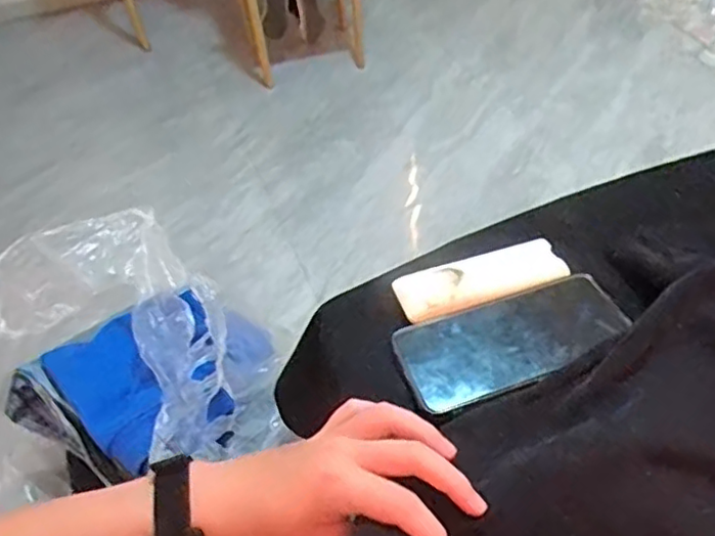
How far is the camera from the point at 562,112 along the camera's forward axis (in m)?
2.063

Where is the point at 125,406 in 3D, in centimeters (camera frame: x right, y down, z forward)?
(-27.0, 16.1, 77.3)

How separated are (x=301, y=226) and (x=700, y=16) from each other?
1.650 meters

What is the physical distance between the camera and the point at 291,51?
2550mm

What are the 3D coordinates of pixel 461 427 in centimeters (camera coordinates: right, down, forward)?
(6.8, 10.4, 43.7)

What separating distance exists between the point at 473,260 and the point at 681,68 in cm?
188.3

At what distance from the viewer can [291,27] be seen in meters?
2.542

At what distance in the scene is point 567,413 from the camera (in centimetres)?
42.7

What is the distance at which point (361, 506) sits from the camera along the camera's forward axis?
367mm

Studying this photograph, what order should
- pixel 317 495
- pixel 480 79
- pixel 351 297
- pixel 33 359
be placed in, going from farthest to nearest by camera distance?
pixel 480 79 → pixel 33 359 → pixel 351 297 → pixel 317 495

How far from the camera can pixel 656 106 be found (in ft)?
6.637

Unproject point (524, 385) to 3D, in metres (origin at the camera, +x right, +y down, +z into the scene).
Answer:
(0.114, 0.080, 0.455)

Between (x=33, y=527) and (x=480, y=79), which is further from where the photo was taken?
(x=480, y=79)

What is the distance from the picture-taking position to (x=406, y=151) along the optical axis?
191.3 cm

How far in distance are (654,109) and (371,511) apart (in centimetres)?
197.4

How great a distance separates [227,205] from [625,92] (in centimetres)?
124.6

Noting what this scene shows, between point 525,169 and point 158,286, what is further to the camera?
point 525,169

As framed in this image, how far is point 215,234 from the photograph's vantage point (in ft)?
5.540

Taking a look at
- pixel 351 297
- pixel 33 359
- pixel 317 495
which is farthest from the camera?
pixel 33 359

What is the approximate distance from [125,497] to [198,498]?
0.147ft

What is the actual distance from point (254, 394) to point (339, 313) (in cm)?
25.6

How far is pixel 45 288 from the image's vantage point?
2.642 ft

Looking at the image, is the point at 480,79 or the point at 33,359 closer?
the point at 33,359
